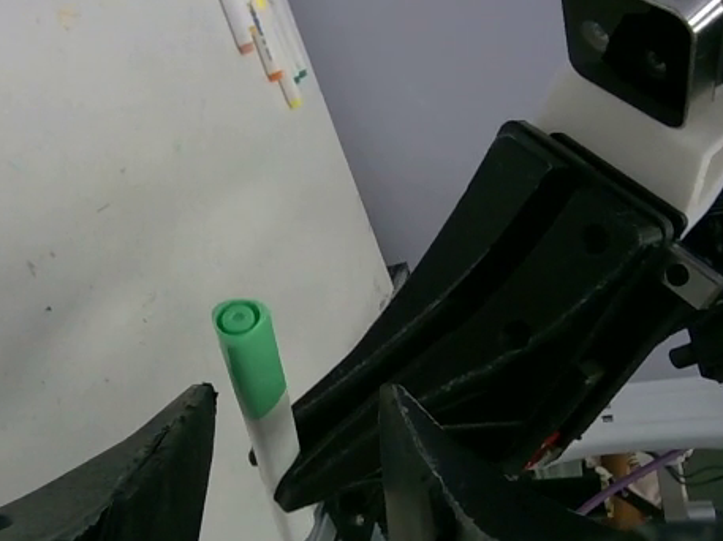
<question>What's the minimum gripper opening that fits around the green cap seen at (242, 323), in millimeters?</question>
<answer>12</answer>
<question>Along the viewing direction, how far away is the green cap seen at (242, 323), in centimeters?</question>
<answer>12.8</answer>
